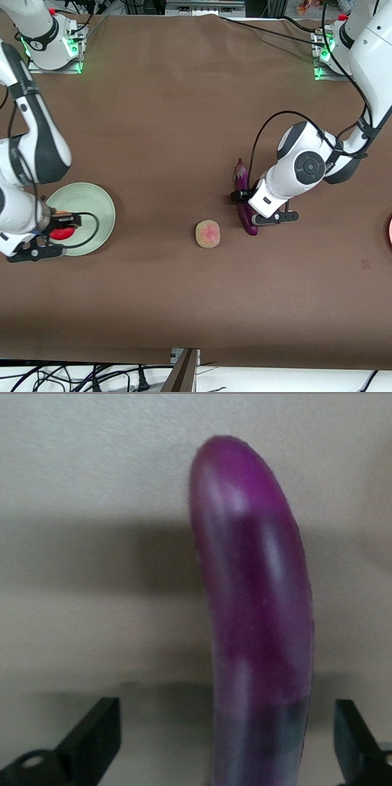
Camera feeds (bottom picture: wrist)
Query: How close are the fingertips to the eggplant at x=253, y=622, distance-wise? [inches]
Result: approximately 2.7 inches
